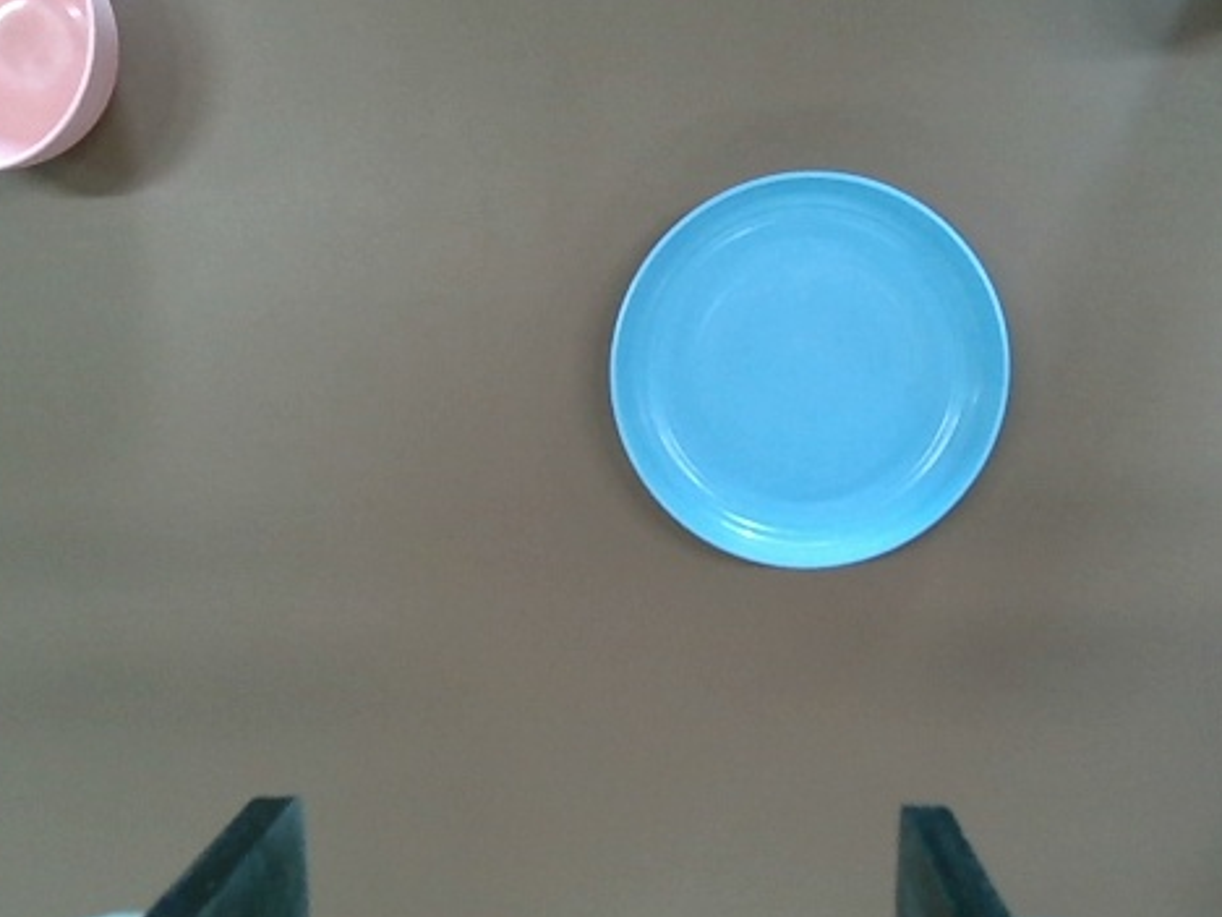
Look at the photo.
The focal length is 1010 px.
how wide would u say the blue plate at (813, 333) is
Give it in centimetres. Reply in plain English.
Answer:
The physical width of the blue plate at (813, 333) comes out to 20.1 centimetres.
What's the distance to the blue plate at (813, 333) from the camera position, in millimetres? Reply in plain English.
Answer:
The blue plate at (813, 333) sits 523 millimetres from the camera.
